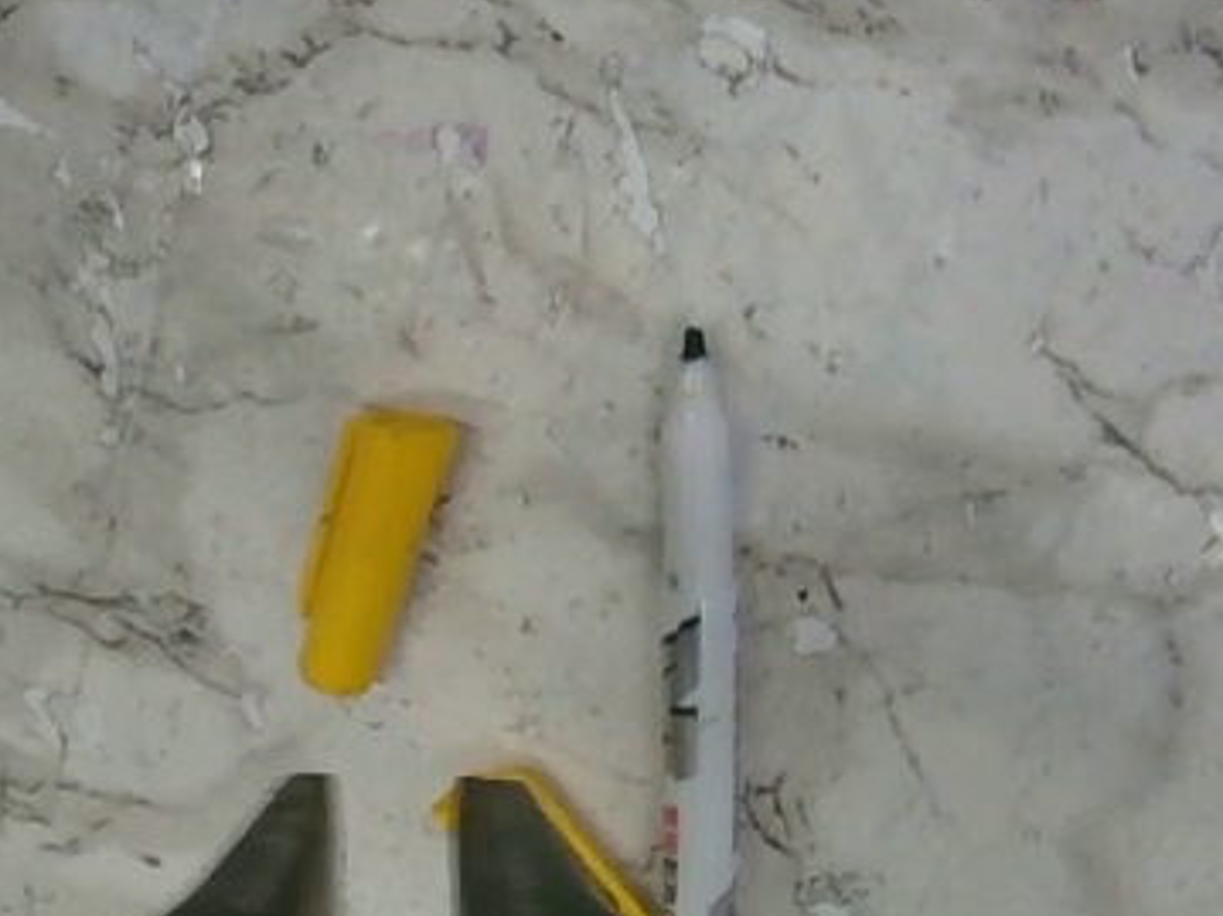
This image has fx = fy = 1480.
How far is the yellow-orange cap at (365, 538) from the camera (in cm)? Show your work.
Real size ≈ 4.0 cm
Endpoints: (315, 686), (408, 412)
Size in pixels = √((408 - 315)² + (686 - 412)²) = 289 px
Distance = focal length · real size / size in pixels = 1480 · 4.0 / 289 = 20.5 cm
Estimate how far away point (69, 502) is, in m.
0.213
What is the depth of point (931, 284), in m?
0.171
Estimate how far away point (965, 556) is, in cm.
18.5
